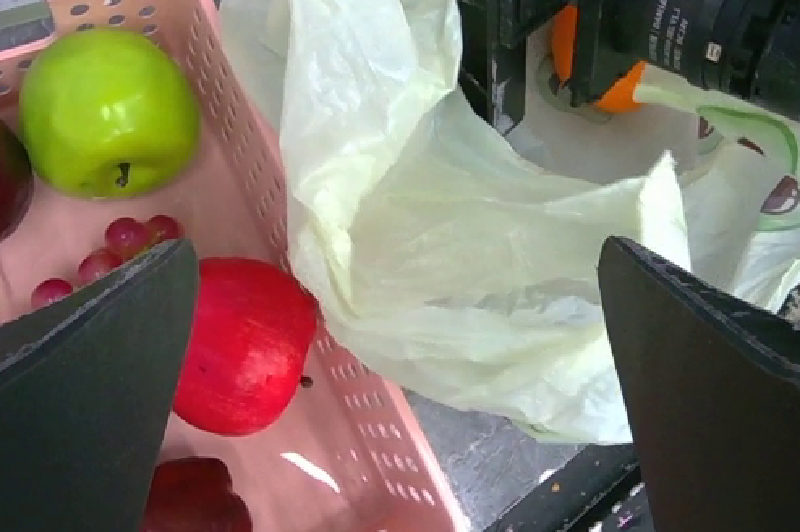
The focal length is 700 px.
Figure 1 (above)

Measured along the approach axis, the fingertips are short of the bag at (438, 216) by 0.064 meters.
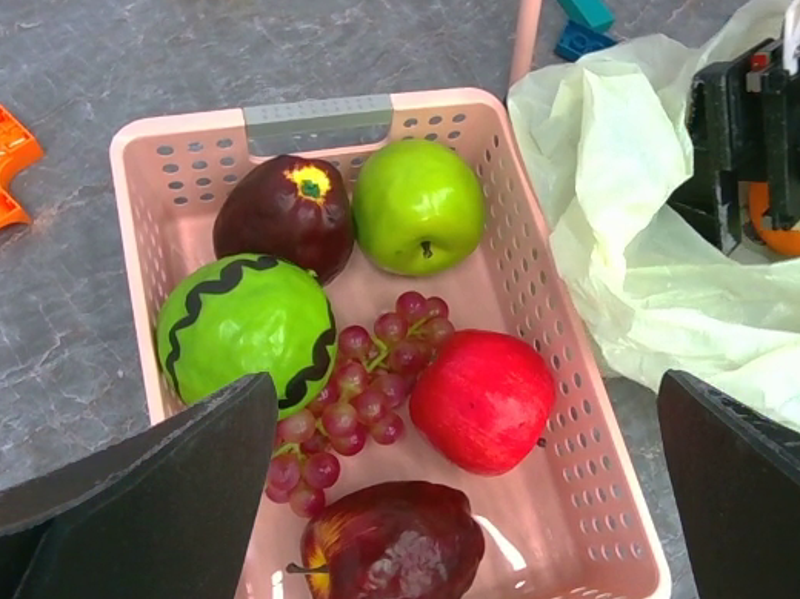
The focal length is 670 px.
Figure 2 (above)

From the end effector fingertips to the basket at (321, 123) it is 0.251 meters.
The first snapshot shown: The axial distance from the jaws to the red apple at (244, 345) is 0.044 meters.
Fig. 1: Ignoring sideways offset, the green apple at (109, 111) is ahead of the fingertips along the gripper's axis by 0.126 meters.
